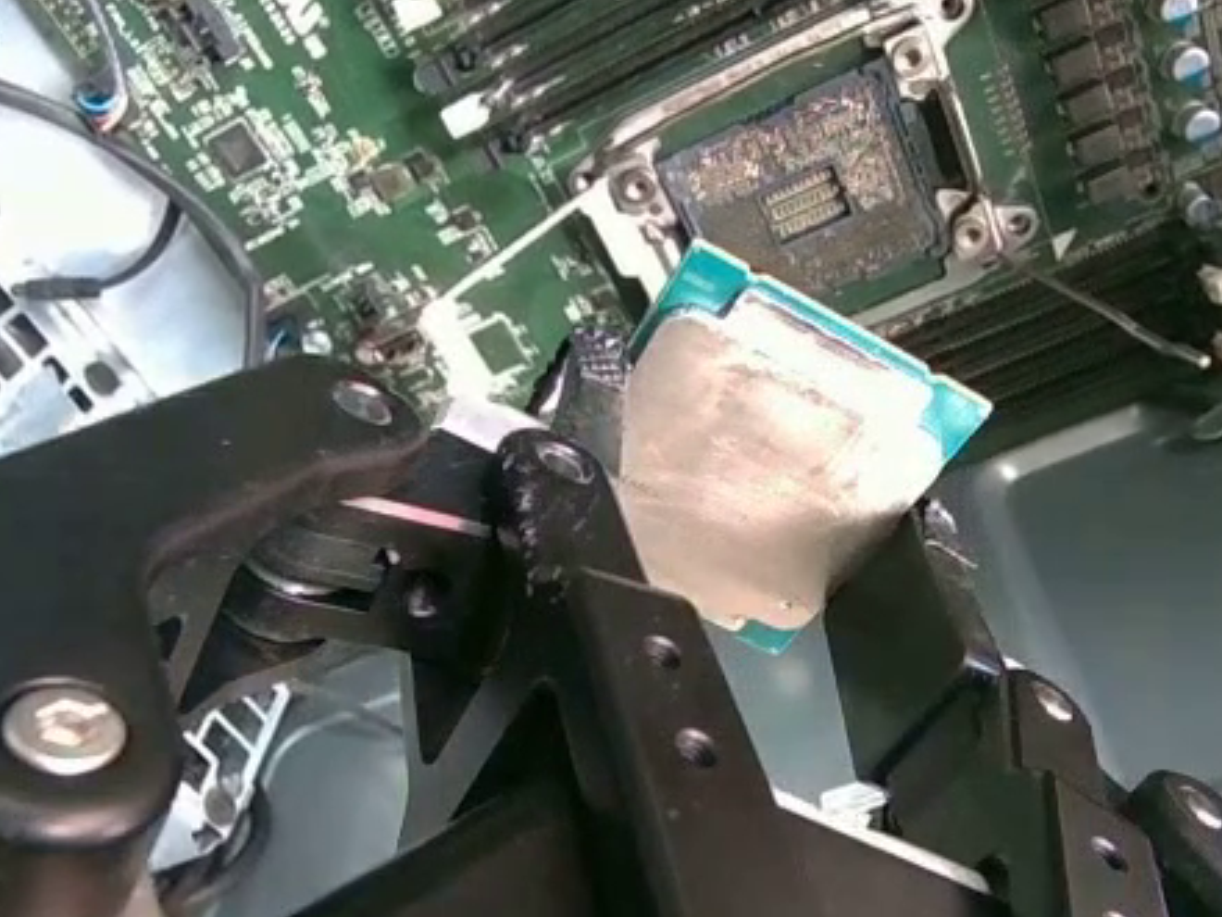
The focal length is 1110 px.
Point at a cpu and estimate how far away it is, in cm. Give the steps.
Position in the image: (770, 471)
Edges: (626, 382), (884, 530)
Apparent span = √((884 - 626)² + (530 - 382)²) = 297 px
Physical span ≈ 4.0 cm
Depth = focal length · physical span / apparent span = 1110 · 4.0 / 297 = 14.9 cm
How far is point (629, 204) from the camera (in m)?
0.270
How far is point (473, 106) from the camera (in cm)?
24.7
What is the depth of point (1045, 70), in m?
0.255
